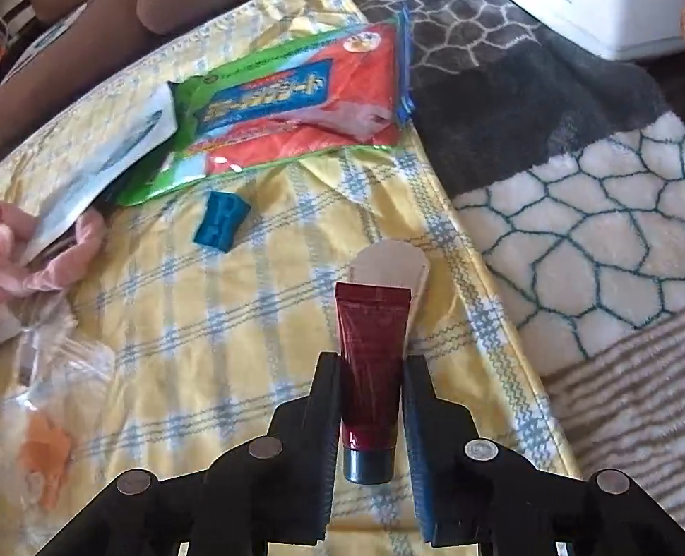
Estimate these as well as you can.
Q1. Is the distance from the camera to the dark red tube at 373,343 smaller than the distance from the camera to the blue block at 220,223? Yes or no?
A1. yes

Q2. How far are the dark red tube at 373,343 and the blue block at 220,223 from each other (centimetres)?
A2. 14.2 centimetres

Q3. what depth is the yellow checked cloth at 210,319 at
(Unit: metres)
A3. 0.209 metres

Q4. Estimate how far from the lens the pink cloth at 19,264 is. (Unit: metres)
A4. 0.261 metres

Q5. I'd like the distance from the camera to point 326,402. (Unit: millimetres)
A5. 100 millimetres

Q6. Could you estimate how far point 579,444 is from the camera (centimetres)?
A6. 12.8 centimetres

